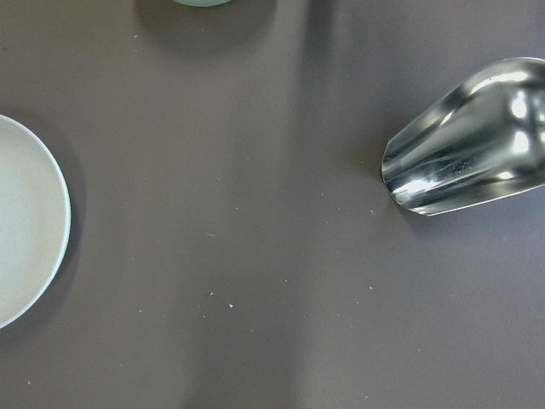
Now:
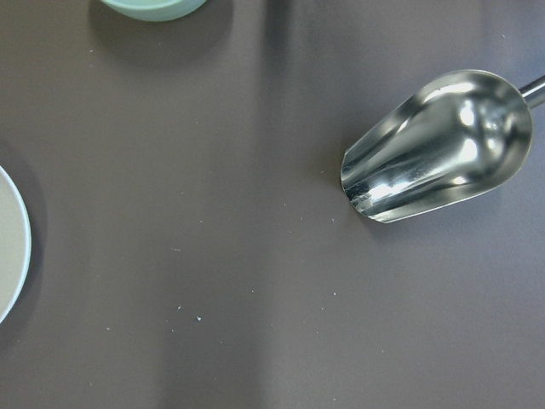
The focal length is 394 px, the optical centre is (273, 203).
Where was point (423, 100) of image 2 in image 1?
[472, 90]
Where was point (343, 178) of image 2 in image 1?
[384, 169]
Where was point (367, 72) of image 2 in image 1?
[412, 60]
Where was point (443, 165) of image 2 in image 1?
[490, 159]
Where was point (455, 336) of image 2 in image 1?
[496, 338]
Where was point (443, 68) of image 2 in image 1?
[493, 58]
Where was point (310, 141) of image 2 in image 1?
[350, 130]
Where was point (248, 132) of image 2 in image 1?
[287, 119]
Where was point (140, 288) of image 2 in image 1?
[173, 272]
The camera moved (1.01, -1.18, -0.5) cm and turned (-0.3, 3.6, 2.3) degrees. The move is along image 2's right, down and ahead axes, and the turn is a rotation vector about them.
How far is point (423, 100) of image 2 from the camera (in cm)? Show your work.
Same point in image 1: (472, 90)
Lens distortion: small
Without the rotation = (472, 90) rotated by (0.3, -3.6, -2.3) degrees = (438, 84)
Parallax in y = 84 - 100 = -16 px
Pixels from centre = 84 - 203 = -119 px
Depth = (focal length * move down - pixels from centre * move ahead) / parallax = (394 * (-1.18) - (-119) * (-0.5)) / (-16) = (-464.92 - 59.5) / (-16) = -524.42 / (-16) = 32.8 cm
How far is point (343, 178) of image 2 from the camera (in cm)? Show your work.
Same point in image 1: (384, 169)
Lens distortion: small
Without the rotation = (384, 169) rotated by (0.3, -3.6, -2.3) degrees = (356, 164)
Parallax in y = 164 - 178 = -14 px
Pixels from centre = 164 - 203 = -39 px
Depth = (focal length * move down - pixels from centre * move ahead) / parallax = (394 * (-1.18) - (-39) * (-0.5)) / (-14) = (-464.92 - 19.5) / (-14) = -484.42 / (-14) = 34.6 cm
